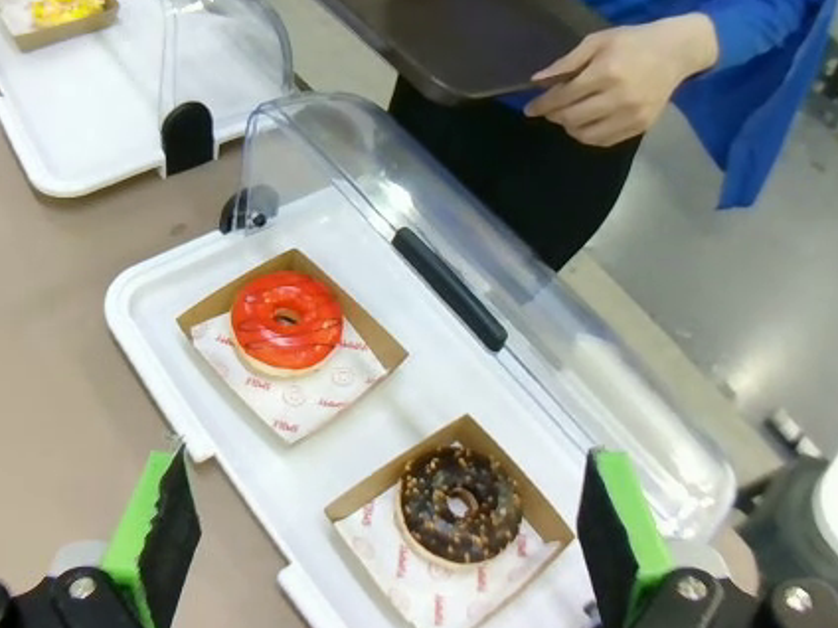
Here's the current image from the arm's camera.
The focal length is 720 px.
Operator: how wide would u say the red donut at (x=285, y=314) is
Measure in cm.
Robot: 8.9cm
